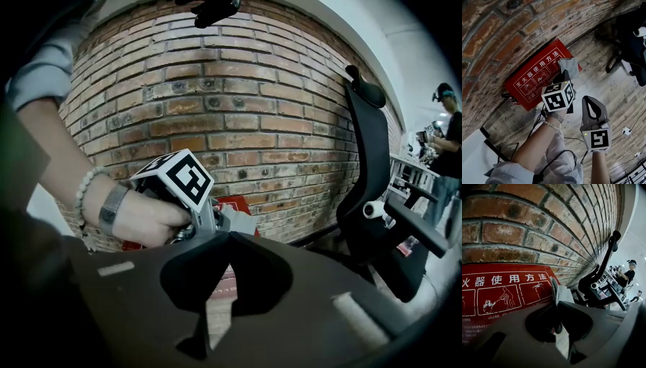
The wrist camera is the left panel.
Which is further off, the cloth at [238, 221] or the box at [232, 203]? The box is further.
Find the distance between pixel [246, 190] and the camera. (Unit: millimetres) I'd say 419mm.
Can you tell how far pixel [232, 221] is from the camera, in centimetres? 25.0cm or so.
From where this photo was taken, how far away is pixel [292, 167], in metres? Pixel [292, 167] sits about 0.416m away.
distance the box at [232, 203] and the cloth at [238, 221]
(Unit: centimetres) ~10.2cm
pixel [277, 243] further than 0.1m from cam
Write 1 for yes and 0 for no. 0
